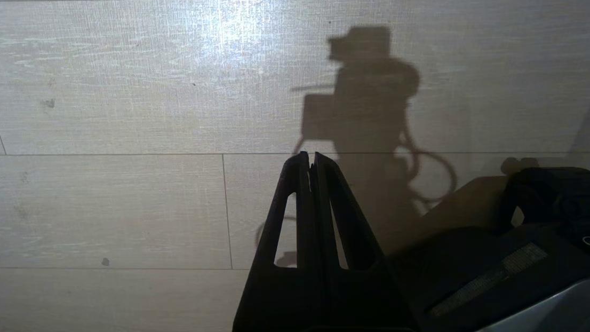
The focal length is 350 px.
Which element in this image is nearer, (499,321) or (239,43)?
(499,321)

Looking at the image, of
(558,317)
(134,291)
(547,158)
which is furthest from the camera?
(134,291)

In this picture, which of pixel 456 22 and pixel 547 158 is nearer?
pixel 456 22

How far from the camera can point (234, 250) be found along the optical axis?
0.53 meters

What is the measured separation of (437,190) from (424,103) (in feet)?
0.42

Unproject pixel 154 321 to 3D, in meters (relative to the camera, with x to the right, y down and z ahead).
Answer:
(-0.246, 0.272, 0.583)

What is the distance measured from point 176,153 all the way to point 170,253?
168mm

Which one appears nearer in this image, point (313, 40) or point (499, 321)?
point (499, 321)

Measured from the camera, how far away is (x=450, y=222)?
20.62 inches

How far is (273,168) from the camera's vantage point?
48.6 cm

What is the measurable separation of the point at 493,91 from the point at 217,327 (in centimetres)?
55.8

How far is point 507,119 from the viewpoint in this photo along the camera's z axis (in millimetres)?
471

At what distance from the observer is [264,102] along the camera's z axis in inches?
17.89

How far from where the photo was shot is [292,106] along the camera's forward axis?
457 mm

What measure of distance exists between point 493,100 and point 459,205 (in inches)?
6.01

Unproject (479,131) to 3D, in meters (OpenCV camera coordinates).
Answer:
(0.247, -0.046, 0.476)

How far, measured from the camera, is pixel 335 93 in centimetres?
45.3

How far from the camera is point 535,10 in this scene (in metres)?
0.42

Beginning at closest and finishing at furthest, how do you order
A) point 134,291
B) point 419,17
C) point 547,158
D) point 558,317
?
point 558,317 → point 419,17 → point 547,158 → point 134,291

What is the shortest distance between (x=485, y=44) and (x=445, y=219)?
244mm

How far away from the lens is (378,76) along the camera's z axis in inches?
17.63

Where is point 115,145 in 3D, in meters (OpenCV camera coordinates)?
(-0.249, -0.029, 0.470)

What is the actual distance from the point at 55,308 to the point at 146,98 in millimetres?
421
